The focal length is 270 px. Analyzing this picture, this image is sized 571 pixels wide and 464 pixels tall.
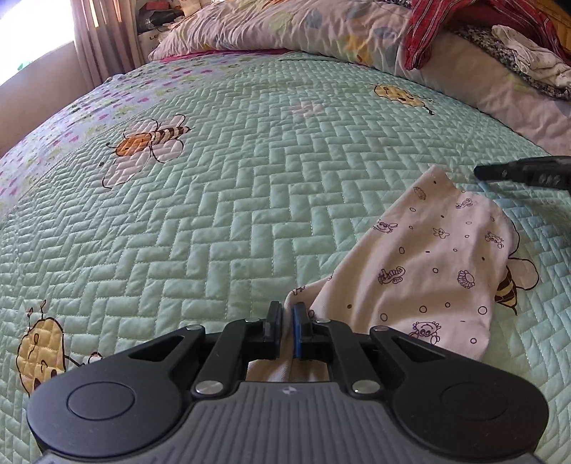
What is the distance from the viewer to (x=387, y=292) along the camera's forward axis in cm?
15.1

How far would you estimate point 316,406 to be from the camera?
0.054 metres

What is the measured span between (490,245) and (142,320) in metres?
0.263

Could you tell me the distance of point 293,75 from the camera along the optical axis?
436mm

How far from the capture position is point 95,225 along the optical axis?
0.213 metres

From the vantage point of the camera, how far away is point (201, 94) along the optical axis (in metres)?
0.413

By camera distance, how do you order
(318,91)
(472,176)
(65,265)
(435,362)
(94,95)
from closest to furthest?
(435,362), (65,265), (472,176), (318,91), (94,95)

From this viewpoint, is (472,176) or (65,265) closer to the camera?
(65,265)

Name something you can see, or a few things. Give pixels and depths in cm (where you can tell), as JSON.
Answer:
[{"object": "floral duvet", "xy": [303, 28], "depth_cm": 50.1}, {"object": "small cream garment", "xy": [428, 264], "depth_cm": 16.2}, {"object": "white garment", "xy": [527, 53]}, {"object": "red plaid garment", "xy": [425, 31]}, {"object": "green quilted bedspread", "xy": [249, 199], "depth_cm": 21.9}]

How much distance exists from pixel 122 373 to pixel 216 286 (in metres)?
0.110

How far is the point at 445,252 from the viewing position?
0.167m

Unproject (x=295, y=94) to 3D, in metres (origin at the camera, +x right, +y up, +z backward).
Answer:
(0.011, 0.244, -0.376)

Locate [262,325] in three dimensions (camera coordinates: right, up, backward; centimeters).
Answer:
(-1.1, -3.2, -10.5)

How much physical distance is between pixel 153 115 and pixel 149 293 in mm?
362

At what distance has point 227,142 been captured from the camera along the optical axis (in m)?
0.285

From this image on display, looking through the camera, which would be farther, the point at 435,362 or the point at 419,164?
the point at 419,164

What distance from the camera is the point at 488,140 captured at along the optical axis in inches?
11.60

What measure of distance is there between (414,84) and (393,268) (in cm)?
49.2
